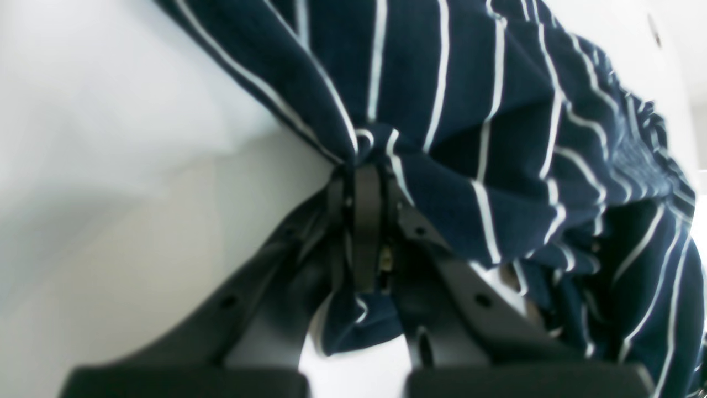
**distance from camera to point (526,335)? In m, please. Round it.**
0.05 m

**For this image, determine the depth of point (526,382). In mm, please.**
41 mm

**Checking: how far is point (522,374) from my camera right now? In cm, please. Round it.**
4 cm

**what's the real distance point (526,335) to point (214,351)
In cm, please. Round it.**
6 cm

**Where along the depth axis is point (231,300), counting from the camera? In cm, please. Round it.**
6 cm

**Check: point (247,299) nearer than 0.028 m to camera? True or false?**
false

